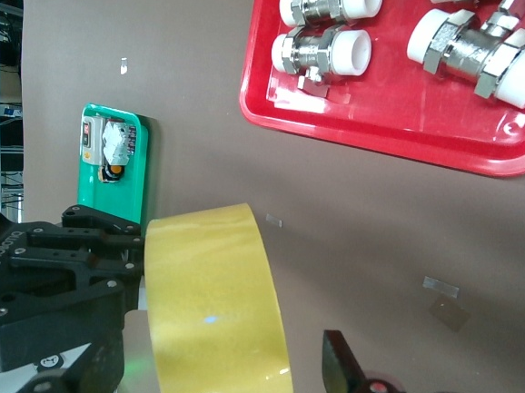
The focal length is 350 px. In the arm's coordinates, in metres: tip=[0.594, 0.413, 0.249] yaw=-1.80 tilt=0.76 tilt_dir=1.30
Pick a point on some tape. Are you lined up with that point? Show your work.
Tape: at (221, 352)
Going straight down, the gripper lands at: (238, 333)
Error right in the image ~ -0.005 m
Error up in the image ~ -0.008 m
Image right, in the arm's axes = (cos(yaw), sin(yaw)) = (cos(-1.80), sin(-1.80)) = (-0.227, -0.974)
Image up, in the arm's axes = (-sin(yaw), cos(yaw)) = (0.974, -0.227)
Move = error right * image right + error up * image up = -0.005 * (-0.227, -0.974) + (-0.008) * (0.974, -0.227) = (-0.007, 0.007) m
Goal = tip + move = (0.594, 0.413) + (-0.007, 0.007) = (0.587, 0.420) m
Length of the move = sqrt((-0.007)**2 + 0.007**2) = 0.010 m
Lined up (within 0.02 m)? 0.010 < 0.02, so yes
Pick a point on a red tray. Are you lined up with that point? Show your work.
Red tray: at (398, 110)
Going straight down, the gripper lands at: (238, 333)
Error right in the image ~ -0.018 m, after correcting for the viewing angle (in raw pixels, the point is right of the landing spot)
Error up in the image ~ 0.142 m
Image right, in the arm's axes = (cos(yaw), sin(yaw)) = (cos(-1.80), sin(-1.80)) = (-0.227, -0.974)
Image up, in the arm's axes = (-sin(yaw), cos(yaw)) = (0.974, -0.227)
Move = error right * image right + error up * image up = -0.018 * (-0.227, -0.974) + 0.142 * (0.974, -0.227) = (0.142, -0.015) m
Goal = tip + move = (0.594, 0.413) + (0.142, -0.015) = (0.736, 0.398) m
Length of the move = sqrt(0.142**2 + (-0.015)**2) = 0.143 m
Lined up (within 0.02 m)? 0.143 >= 0.02, so no
